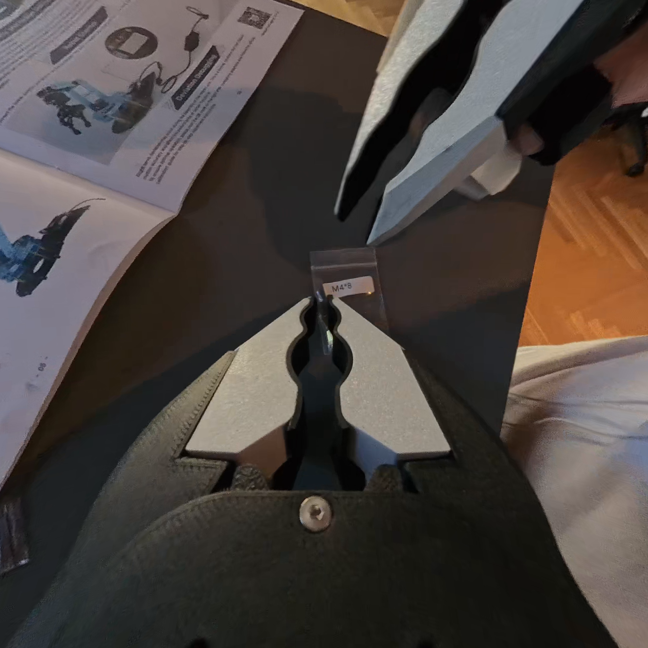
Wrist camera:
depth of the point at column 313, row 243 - 0.17 m
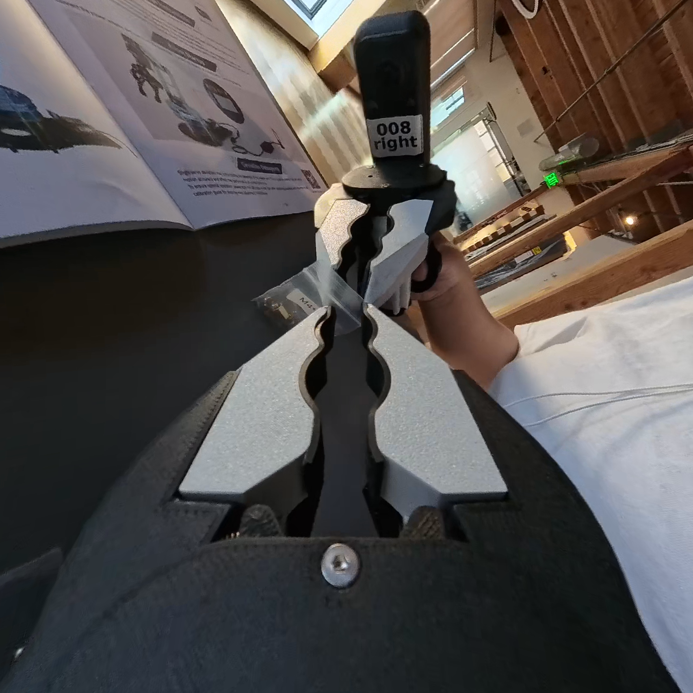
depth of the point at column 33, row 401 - 0.09 m
